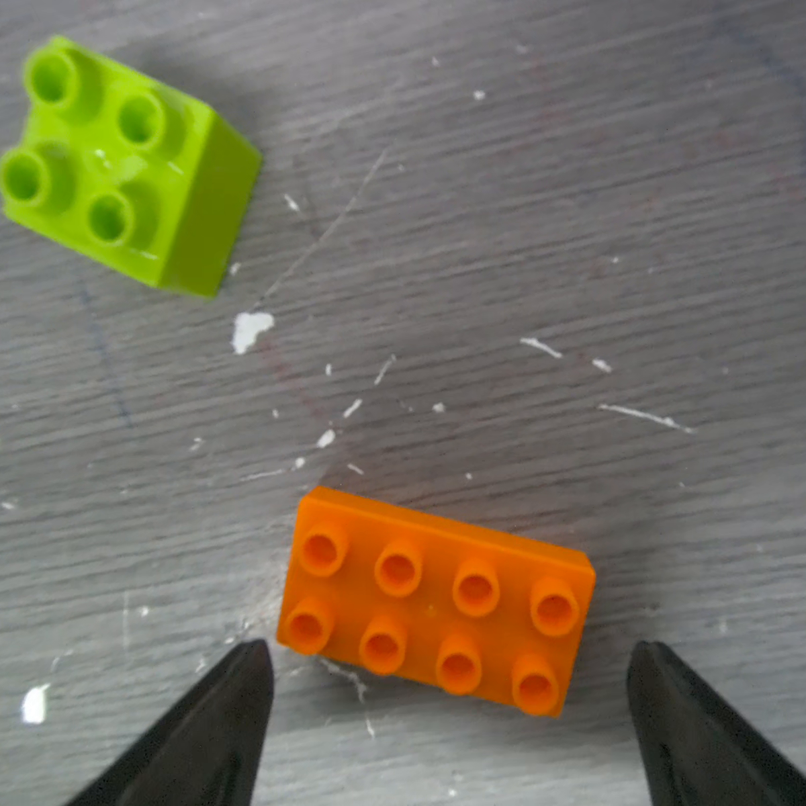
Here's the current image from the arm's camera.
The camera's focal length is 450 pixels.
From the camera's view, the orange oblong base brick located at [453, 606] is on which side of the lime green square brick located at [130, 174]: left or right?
Right
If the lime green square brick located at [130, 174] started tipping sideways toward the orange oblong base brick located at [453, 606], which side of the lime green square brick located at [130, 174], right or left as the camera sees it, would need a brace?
Right
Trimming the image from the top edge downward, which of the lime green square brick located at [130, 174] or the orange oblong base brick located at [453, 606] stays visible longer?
The orange oblong base brick
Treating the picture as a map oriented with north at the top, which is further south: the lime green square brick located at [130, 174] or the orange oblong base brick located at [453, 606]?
The orange oblong base brick
